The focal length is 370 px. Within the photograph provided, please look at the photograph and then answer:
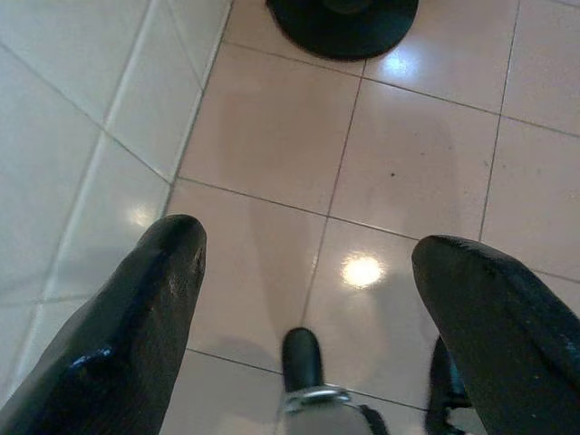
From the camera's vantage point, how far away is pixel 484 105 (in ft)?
2.372

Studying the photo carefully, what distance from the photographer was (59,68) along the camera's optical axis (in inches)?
11.77

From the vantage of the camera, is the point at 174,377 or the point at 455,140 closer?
the point at 174,377

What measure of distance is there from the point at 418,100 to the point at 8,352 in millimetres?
723

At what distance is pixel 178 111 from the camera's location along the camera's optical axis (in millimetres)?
593

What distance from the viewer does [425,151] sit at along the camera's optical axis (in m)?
0.703

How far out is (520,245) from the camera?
2.222 feet

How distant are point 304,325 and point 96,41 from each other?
508 mm

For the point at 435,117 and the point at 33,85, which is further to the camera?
the point at 435,117

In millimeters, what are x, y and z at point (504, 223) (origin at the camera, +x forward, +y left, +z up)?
(684, -391, -13)

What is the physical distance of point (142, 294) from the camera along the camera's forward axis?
0.207ft

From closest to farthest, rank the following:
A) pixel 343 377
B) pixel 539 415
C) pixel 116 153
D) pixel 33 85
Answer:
pixel 539 415 < pixel 33 85 < pixel 116 153 < pixel 343 377

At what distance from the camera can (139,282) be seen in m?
0.066

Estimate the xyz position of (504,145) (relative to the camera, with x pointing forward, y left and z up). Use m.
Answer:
(0.711, -0.406, 0.138)

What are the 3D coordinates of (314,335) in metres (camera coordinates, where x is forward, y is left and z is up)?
(0.639, -0.034, -0.207)

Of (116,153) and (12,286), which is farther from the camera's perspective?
(116,153)

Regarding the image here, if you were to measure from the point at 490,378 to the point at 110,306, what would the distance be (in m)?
0.072

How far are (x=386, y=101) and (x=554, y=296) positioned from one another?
70.6cm

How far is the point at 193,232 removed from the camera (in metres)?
0.091

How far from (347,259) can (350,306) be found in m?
0.083

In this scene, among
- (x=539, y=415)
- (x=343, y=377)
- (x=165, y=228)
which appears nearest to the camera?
(x=539, y=415)

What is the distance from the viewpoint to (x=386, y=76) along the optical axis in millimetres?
725

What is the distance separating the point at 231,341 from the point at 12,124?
0.473 meters
